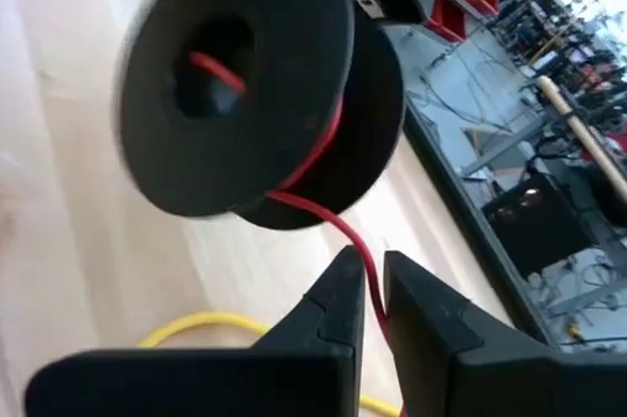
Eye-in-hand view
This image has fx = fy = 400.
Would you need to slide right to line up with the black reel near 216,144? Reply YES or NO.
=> NO.
